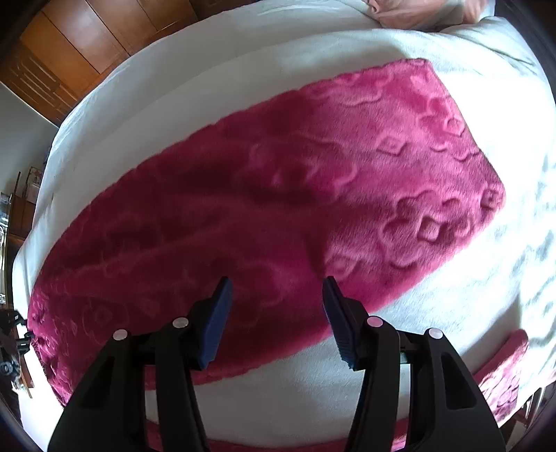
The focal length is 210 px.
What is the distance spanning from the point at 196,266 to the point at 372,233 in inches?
4.81

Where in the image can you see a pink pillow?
[417,10]

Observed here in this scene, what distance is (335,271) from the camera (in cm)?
13.2

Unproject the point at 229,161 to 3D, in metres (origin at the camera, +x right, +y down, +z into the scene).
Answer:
(-0.034, -0.050, 0.150)

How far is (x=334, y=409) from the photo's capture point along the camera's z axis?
0.440ft

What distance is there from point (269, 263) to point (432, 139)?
17.0 cm

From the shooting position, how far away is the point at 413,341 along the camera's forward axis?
0.066 metres

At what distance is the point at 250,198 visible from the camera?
0.146 metres

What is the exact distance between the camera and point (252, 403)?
0.476ft

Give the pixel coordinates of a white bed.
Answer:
(487, 296)

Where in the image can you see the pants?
(500, 375)

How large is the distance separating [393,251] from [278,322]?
0.093 m

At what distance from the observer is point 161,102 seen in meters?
0.212

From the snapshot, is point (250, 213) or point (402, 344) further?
point (250, 213)

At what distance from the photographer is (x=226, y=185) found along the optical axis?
0.149m

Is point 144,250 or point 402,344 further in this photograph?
point 144,250

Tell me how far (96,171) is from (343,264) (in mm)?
318

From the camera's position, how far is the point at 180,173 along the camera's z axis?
15.5 centimetres

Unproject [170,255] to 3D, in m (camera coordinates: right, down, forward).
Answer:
(-0.078, 0.019, 0.143)

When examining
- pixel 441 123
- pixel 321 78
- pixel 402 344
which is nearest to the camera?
pixel 402 344
